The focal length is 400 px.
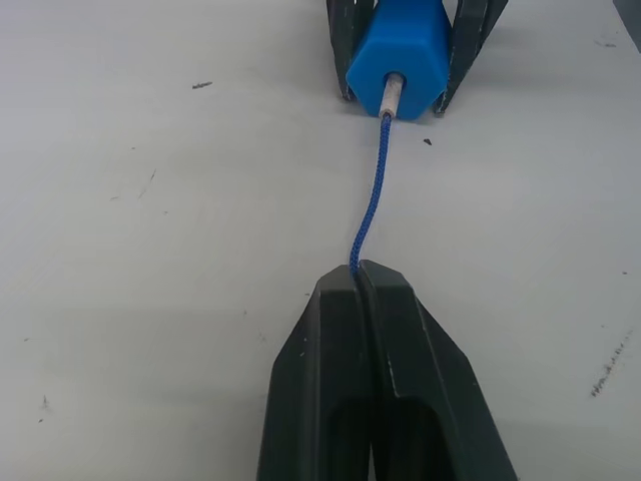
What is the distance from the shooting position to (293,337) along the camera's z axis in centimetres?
7.2

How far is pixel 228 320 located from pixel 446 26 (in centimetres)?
11.4

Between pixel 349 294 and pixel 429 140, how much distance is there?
77 mm

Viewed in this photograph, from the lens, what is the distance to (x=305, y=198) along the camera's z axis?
11.7 cm

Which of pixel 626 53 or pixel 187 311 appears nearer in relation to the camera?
pixel 187 311

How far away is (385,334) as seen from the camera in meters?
0.066

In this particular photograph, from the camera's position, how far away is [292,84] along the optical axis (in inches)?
5.77

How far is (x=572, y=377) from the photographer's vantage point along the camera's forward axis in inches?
3.55

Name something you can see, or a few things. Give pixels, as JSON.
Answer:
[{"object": "lace", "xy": [374, 199]}]

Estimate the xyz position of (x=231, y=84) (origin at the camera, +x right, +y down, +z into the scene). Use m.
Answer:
(-0.034, -0.059, 0.149)

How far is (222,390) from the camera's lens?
3.46 inches

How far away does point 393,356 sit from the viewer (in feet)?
0.205

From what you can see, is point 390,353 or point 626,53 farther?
point 626,53

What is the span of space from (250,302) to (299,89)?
8.4cm

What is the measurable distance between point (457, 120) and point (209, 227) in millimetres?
90

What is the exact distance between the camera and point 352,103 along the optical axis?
0.140 metres

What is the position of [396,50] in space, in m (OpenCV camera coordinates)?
(0.022, -0.054, 0.113)

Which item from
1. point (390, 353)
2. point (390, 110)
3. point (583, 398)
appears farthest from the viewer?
point (390, 110)
